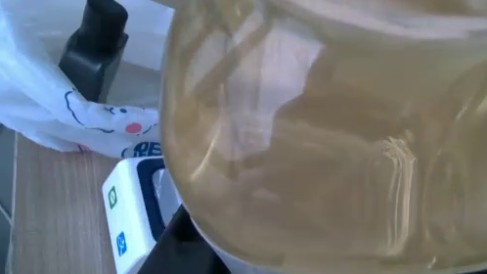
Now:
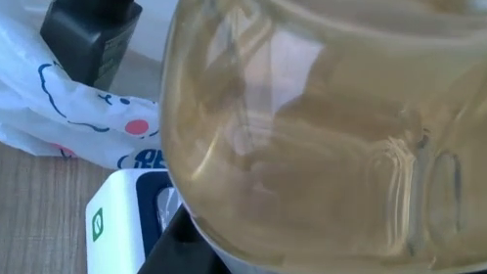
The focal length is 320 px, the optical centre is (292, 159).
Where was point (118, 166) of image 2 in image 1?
[122, 156]
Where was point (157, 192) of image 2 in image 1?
[152, 172]
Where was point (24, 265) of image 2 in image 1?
[67, 226]
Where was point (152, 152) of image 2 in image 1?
[145, 144]
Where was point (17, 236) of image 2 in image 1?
[59, 208]
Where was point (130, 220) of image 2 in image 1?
[135, 193]
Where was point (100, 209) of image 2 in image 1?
[113, 187]
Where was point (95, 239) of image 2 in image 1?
[112, 207]
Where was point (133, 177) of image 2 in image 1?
[134, 164]
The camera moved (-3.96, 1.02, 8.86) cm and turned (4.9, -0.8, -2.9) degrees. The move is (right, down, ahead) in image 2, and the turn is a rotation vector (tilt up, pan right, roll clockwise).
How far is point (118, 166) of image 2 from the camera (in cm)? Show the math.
In image 1: (122, 156)
Lens distortion: small
Without the rotation = (122, 156) rotated by (-4.9, 0.8, 2.9) degrees = (127, 175)
Shift in x = 127 − 118 = 9 px, too small to triangulate
Depth by eye ≈ 23.2 cm
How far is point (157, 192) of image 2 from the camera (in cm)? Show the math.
In image 1: (152, 172)
Lens distortion: small
Without the rotation = (152, 172) rotated by (-4.9, 0.8, 2.9) degrees = (155, 192)
Shift in x = 155 − 157 = -2 px, too small to triangulate
Depth by eye ≈ 20.3 cm
